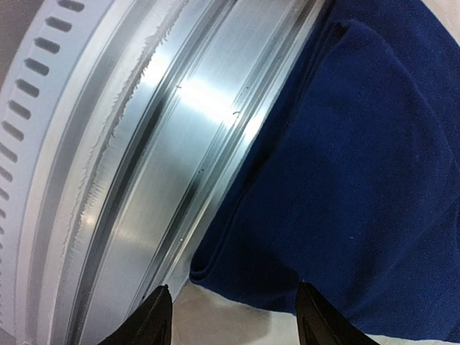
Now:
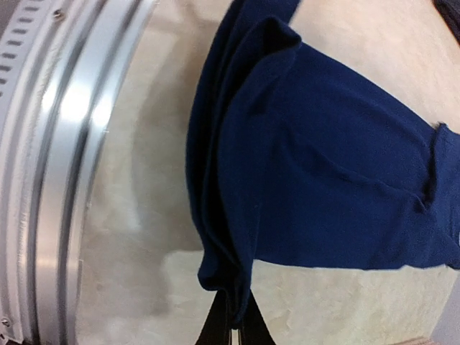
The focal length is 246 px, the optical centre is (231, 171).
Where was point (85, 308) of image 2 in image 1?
out of view
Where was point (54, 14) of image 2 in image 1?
out of view
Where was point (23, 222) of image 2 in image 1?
[77, 252]
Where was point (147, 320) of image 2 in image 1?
out of view
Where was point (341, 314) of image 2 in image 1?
out of view
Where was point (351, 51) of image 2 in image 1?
out of view
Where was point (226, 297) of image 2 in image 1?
on the gripper
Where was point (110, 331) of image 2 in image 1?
out of view
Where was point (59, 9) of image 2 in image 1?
out of view
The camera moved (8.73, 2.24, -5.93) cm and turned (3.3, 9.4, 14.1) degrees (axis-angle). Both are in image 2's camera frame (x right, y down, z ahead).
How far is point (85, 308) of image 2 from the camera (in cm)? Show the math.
Same point in image 1: out of view, so can't triangulate
Depth by eye ~ 15.9 cm
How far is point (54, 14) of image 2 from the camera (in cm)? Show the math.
Same point in image 1: out of view, so can't triangulate
Depth by eye ~ 13.5 cm
